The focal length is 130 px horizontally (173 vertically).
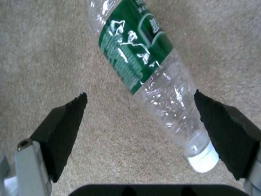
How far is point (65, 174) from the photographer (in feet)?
0.702

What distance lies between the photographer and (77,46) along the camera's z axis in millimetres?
194

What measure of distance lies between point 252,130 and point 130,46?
94mm

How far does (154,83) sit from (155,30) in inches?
1.40

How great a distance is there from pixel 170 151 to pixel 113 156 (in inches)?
3.16

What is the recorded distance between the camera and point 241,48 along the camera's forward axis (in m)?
0.152

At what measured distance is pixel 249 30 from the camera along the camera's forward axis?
0.150 metres

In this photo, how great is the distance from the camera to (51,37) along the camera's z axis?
202 millimetres

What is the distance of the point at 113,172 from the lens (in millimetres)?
195

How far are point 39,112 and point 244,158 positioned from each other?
0.257 meters

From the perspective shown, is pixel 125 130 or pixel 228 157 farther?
pixel 125 130

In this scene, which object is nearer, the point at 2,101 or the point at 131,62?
the point at 131,62

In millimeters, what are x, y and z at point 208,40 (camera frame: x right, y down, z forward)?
(93, -51, 158)

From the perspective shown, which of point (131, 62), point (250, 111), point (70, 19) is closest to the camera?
point (131, 62)

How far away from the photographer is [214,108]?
0.317 feet

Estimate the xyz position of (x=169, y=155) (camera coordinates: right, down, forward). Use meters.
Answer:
(0.052, 0.058, 0.177)

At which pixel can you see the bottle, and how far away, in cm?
[152,82], 12.4 cm

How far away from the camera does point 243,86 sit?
0.155m
